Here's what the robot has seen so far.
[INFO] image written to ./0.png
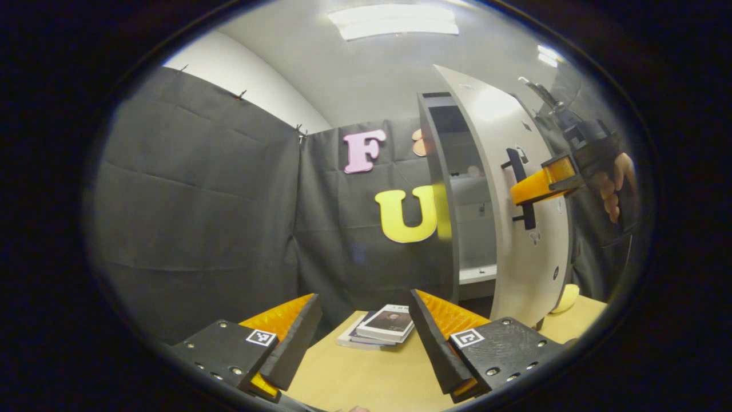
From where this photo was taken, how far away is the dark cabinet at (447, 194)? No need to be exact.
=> 45 cm
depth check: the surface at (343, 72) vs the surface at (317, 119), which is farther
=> the surface at (317, 119)
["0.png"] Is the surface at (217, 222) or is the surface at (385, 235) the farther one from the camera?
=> the surface at (385, 235)
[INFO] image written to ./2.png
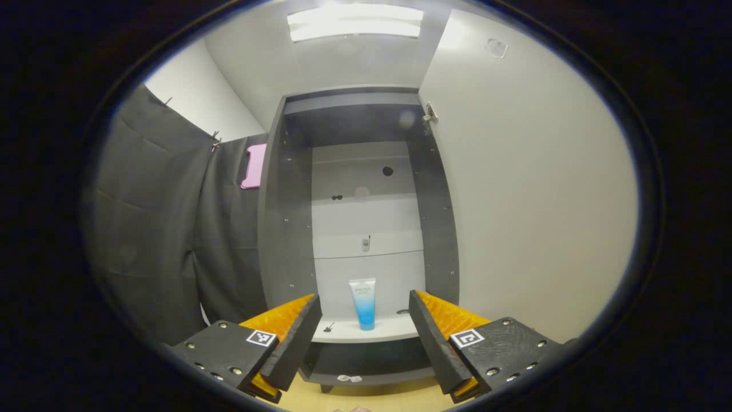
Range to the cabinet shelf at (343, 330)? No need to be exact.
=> 33 cm
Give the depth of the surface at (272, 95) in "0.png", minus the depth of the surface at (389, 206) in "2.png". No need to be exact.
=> 82 cm
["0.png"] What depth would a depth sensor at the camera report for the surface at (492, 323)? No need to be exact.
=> 7 cm
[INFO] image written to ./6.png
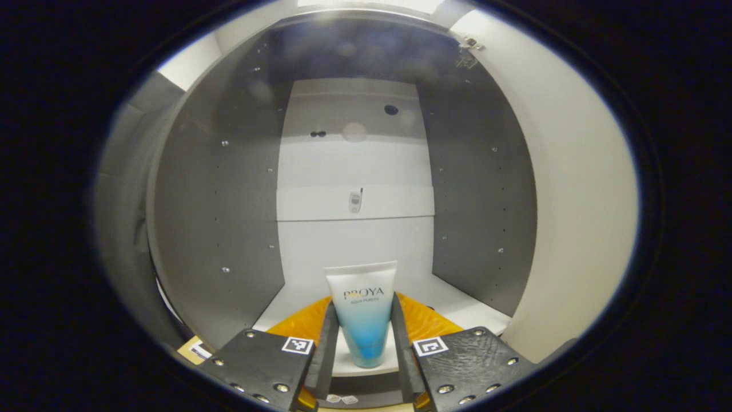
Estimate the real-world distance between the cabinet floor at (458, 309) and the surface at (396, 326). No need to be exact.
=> 24 cm
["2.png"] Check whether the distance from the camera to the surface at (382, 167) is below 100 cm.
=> yes
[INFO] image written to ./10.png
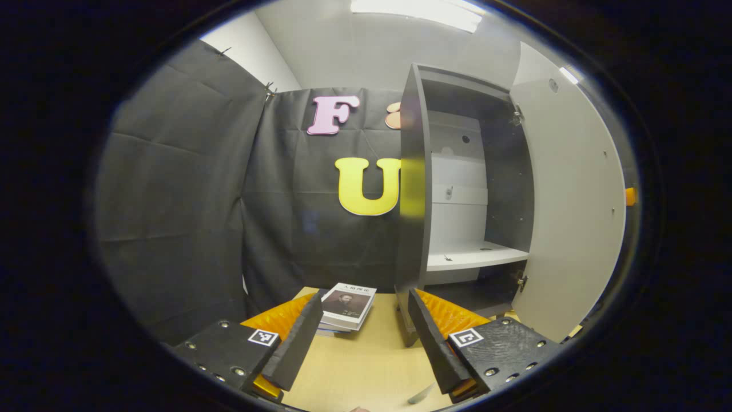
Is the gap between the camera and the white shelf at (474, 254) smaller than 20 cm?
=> no
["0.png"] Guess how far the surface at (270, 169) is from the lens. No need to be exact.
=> 102 cm
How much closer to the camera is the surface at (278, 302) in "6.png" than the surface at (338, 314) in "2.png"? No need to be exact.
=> 14 cm
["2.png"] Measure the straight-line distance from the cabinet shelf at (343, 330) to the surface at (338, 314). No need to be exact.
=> 12 cm
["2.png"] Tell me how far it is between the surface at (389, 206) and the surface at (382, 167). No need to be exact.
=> 17 cm
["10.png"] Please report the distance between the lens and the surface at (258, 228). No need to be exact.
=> 90 cm
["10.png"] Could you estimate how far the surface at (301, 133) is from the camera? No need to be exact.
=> 98 cm
